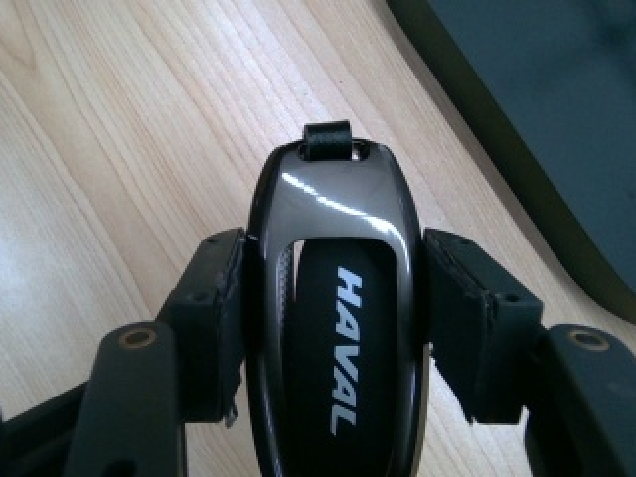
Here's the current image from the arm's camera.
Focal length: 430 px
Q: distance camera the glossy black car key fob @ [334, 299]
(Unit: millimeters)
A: 81 mm.
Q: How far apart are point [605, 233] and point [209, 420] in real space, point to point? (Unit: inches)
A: 8.7 in.
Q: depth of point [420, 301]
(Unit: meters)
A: 0.085 m.
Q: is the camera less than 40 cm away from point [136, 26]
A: Yep.
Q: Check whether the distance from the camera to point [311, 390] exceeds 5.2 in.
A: Nope.
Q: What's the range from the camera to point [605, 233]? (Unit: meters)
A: 0.220 m.
